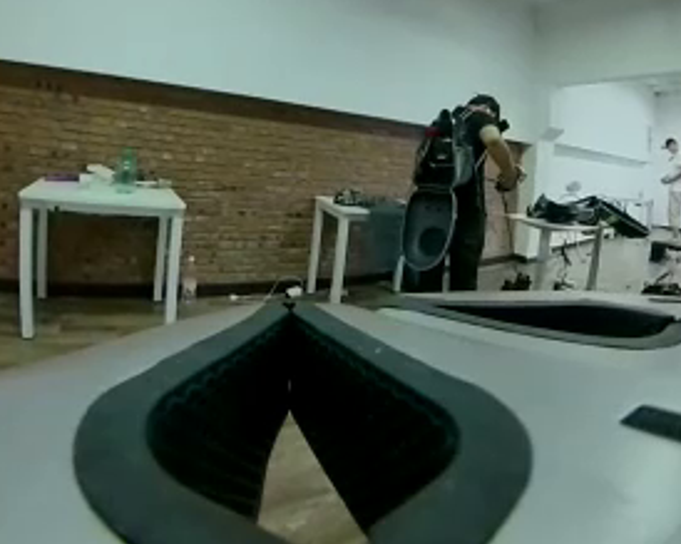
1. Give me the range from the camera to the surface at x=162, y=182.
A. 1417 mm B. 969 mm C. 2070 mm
C
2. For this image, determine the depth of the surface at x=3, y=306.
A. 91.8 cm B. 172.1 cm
B
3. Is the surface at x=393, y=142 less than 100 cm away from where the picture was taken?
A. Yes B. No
B
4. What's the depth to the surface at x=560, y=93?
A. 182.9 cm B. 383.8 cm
B
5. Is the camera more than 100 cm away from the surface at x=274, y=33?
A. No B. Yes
B
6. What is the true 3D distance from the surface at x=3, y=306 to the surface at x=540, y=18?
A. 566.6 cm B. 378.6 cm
A
